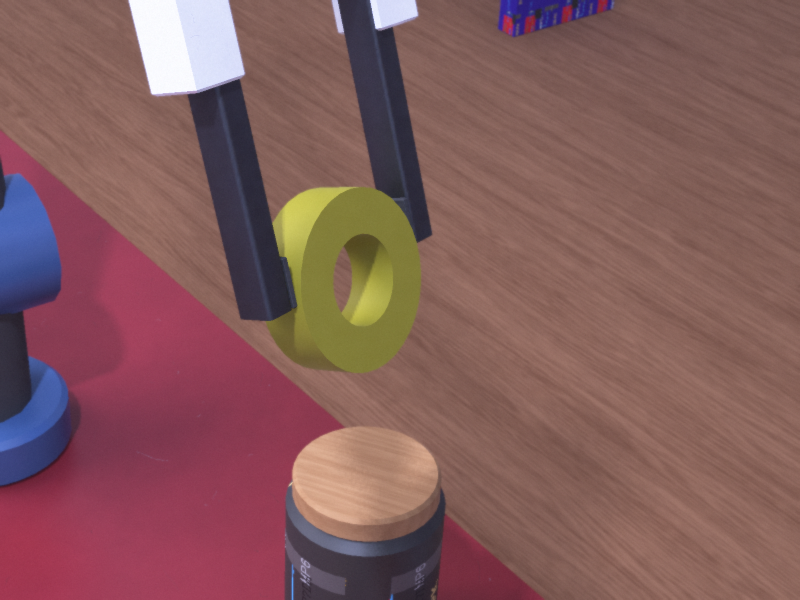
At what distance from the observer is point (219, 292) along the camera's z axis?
225.4 centimetres

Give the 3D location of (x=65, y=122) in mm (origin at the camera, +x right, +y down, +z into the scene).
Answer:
(-635, -337, 2711)

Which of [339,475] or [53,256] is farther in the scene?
[53,256]

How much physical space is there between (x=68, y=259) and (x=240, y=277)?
0.706 metres

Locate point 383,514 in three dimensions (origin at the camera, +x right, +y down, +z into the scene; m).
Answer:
(-0.008, 0.107, 0.711)

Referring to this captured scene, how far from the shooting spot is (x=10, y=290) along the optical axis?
2.790 feet

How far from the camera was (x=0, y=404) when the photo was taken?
2.943 feet

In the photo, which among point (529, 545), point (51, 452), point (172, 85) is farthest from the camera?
point (529, 545)

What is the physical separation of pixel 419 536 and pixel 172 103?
2187 mm

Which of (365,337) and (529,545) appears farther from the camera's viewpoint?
(529,545)

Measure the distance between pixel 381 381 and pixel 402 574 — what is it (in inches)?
53.31

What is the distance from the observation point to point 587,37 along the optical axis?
318.8 centimetres

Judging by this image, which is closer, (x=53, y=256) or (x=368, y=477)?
(x=368, y=477)

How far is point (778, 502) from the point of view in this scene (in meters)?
1.904

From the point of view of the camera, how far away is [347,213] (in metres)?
0.483

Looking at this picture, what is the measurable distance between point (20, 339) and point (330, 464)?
0.855 feet

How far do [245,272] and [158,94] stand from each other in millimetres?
63

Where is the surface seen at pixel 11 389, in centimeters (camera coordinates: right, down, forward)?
(-24.5, 5.6, 89.9)

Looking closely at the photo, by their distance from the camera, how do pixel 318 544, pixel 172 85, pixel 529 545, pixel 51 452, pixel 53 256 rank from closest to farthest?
pixel 172 85 → pixel 318 544 → pixel 53 256 → pixel 51 452 → pixel 529 545

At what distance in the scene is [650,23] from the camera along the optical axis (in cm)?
327.6

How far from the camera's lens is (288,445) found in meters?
0.955

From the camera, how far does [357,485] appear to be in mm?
728

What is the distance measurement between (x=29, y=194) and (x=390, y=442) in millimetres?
277
